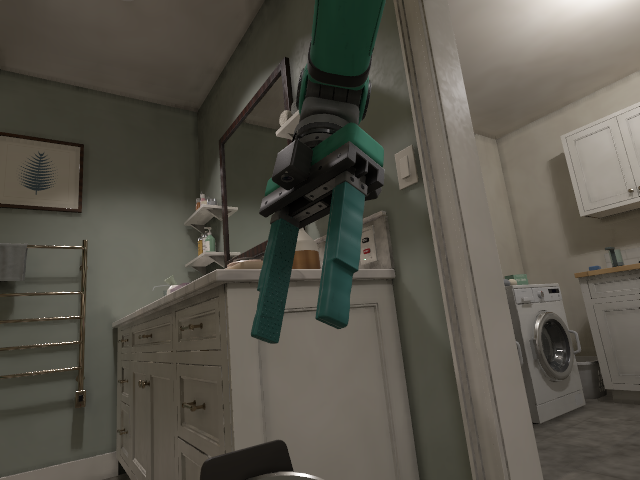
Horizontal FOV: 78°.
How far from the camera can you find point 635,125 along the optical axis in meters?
2.876

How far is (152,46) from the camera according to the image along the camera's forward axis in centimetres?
236.0

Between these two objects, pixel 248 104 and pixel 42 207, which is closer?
pixel 248 104

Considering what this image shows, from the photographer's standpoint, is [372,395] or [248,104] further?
[248,104]

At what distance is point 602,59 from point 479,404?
10.303ft

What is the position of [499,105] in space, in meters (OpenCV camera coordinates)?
(1.563, -1.171, 3.449)

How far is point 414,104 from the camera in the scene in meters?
1.158

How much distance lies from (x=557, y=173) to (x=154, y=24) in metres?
3.443

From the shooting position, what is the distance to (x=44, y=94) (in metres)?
2.522

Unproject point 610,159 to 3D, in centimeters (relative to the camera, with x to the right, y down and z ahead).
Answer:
(219.9, -60.9, 299.8)

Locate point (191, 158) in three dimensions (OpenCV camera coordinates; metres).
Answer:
(-0.964, -0.611, 2.970)

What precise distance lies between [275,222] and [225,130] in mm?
2322

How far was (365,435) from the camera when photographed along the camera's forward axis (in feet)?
3.475

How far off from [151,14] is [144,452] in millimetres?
2166

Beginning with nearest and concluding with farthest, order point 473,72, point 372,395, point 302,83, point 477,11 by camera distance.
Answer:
point 302,83
point 372,395
point 477,11
point 473,72

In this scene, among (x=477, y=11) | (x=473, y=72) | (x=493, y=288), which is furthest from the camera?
(x=473, y=72)

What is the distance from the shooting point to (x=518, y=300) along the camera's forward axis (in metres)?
2.544

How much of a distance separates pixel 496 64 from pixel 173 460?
3.087 meters

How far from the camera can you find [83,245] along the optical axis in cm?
237.1

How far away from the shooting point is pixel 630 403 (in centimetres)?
266.5

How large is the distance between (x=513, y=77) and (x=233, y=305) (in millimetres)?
3056

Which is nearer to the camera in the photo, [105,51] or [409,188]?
[409,188]

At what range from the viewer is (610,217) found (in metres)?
3.251
